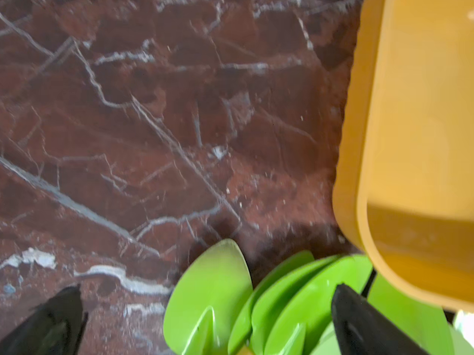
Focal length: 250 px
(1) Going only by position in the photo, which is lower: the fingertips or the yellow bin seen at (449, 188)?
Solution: The fingertips.
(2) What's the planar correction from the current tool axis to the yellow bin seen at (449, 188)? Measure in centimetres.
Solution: Right: 20.1 cm, down: 2.7 cm.
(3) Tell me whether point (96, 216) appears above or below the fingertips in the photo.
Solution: Above.
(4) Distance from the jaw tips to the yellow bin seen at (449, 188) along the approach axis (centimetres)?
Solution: 11.0 cm.
